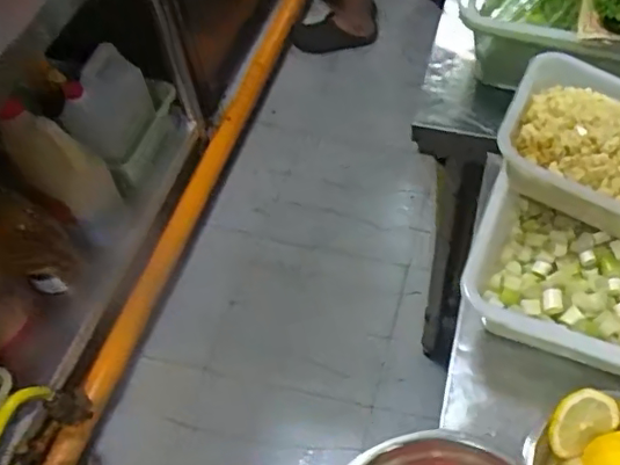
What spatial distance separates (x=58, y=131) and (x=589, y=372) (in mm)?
1098

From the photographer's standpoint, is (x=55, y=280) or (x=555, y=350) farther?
(x=55, y=280)

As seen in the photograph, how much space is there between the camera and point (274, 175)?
1.85 m

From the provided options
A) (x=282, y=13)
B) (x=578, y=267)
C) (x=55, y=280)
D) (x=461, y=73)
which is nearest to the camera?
(x=578, y=267)

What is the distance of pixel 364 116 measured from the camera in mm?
1923

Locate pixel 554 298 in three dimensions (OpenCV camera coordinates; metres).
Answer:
(0.245, 0.066, 0.607)

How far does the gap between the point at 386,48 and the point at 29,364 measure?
133.6cm

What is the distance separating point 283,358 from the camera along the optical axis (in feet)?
5.26

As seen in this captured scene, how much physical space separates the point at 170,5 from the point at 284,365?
106.2cm

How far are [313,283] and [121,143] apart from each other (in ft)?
1.85

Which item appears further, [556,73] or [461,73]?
[461,73]

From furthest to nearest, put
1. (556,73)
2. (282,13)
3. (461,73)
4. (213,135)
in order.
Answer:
1. (282,13)
2. (213,135)
3. (461,73)
4. (556,73)

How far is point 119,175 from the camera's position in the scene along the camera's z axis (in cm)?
152.6

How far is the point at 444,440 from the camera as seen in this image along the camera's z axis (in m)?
0.52

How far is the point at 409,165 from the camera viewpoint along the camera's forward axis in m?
1.81

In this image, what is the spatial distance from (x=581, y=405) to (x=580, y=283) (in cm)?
12.5

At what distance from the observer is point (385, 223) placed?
1.77m

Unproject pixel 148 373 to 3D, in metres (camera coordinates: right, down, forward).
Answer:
(-0.358, 0.333, 1.553)

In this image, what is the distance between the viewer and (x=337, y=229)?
1.79m

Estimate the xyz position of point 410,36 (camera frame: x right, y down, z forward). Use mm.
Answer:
(335, -613, 2069)

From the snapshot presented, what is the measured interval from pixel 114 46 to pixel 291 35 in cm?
90.6

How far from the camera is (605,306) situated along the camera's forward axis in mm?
599

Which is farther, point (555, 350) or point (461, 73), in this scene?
point (461, 73)
